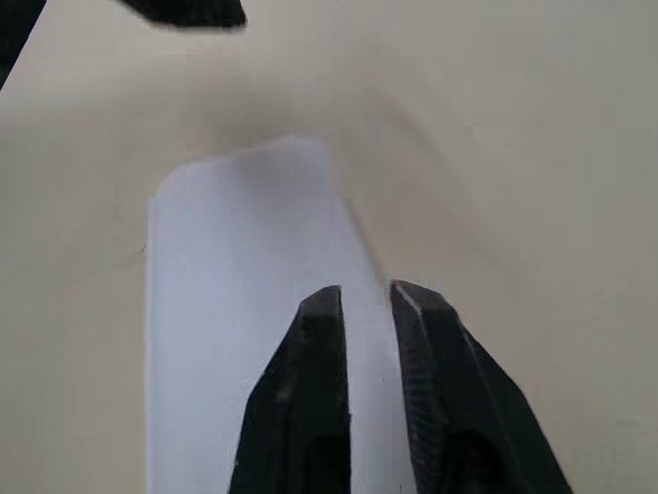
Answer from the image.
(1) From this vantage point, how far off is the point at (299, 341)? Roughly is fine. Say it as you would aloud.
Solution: seventy-four millimetres
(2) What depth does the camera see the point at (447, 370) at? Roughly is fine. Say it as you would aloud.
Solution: sixty-seven millimetres
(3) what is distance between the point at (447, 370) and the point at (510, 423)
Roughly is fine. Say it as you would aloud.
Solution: eleven millimetres
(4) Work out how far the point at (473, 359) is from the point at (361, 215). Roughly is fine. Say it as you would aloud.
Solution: one hundred forty-six millimetres
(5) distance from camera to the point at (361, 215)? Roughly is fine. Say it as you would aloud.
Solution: two hundred eleven millimetres
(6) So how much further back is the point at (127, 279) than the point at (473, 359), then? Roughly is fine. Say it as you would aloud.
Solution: one hundred forty-seven millimetres
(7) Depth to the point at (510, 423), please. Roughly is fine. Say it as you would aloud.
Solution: sixty-two millimetres
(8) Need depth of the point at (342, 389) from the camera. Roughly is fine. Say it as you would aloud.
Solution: sixty-six millimetres
